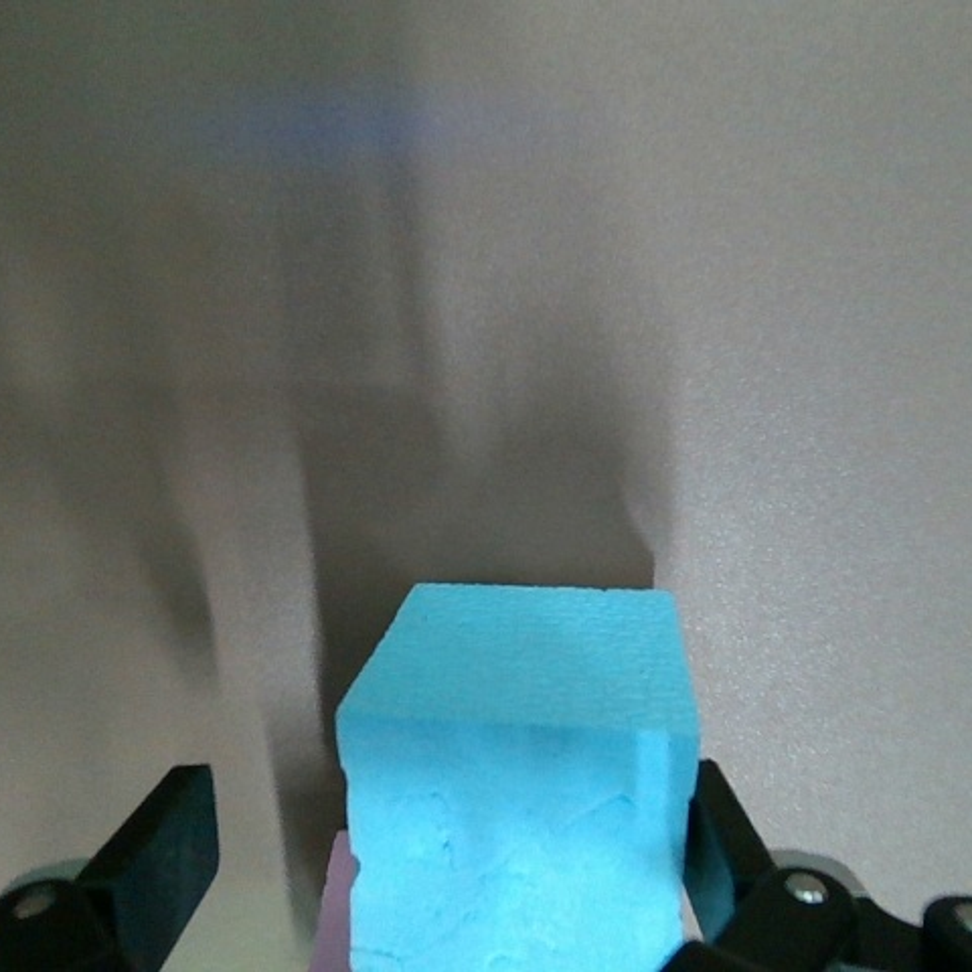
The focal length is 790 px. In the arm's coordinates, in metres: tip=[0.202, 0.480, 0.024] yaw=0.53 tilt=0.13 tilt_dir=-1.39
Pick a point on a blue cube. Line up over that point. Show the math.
Blue cube: at (515, 813)
Where the gripper would land: (446, 774)
Offset right in the image ≈ 0.015 m
Offset up in the image ≈ 0.013 m, ignoring height (the point only appears below the landing spot because of the viewpoint)
Image right, in the arm's axes = (cos(yaw), sin(yaw)) = (cos(0.53), sin(0.53)) = (0.863, 0.506)
Image up, in the arm's axes = (-sin(yaw), cos(yaw)) = (-0.506, 0.863)
Move = offset right * image right + offset up * image up = 0.015 * (0.863, 0.506) + 0.013 * (-0.506, 0.863) = (0.006, 0.019) m
Target = tip + move = (0.202, 0.480) + (0.006, 0.019) = (0.208, 0.499) m
Distance to move = sqrt(0.006^2 + 0.019^2) = 0.01992 m
Lined up already (within 0.02 m)? 0.01992 < 0.02, so yes
